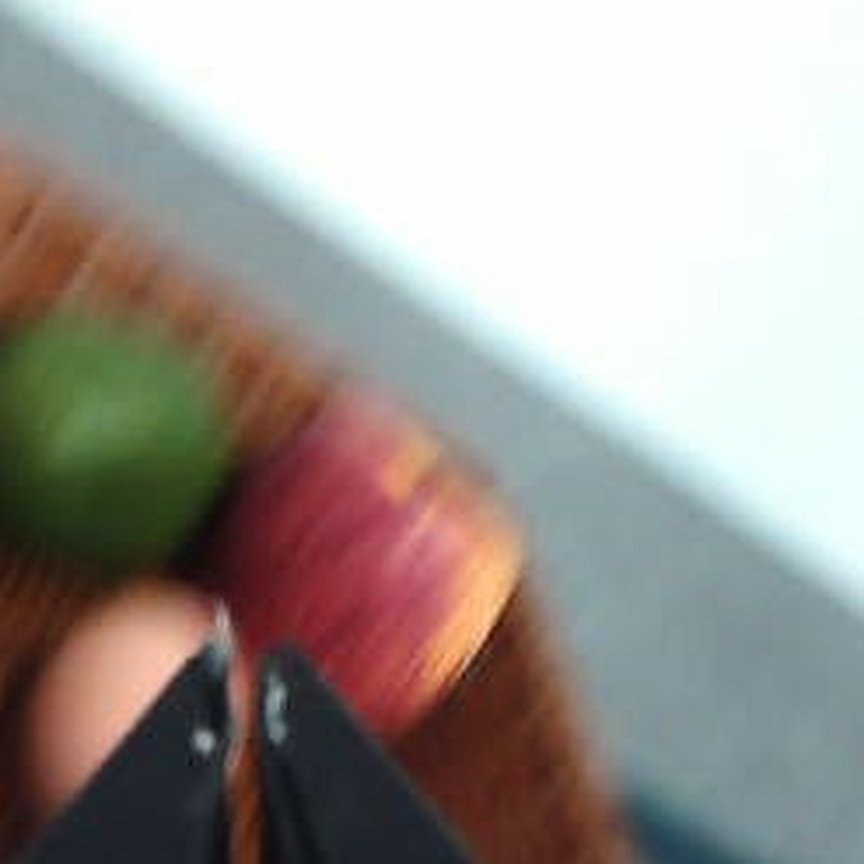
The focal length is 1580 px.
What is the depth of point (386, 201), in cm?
79.4
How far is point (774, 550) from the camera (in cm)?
85.8
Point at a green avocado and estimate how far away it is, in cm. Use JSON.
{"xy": [85, 432], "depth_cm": 34.7}
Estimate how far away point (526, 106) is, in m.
0.773
